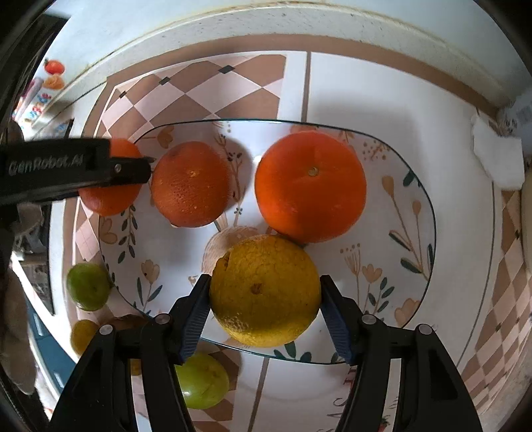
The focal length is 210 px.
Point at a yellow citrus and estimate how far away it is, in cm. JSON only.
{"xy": [264, 291], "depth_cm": 8.7}
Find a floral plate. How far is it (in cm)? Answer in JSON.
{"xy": [416, 253], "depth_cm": 11.4}
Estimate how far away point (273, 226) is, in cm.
11.1
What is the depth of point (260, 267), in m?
0.092
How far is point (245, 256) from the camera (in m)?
0.098
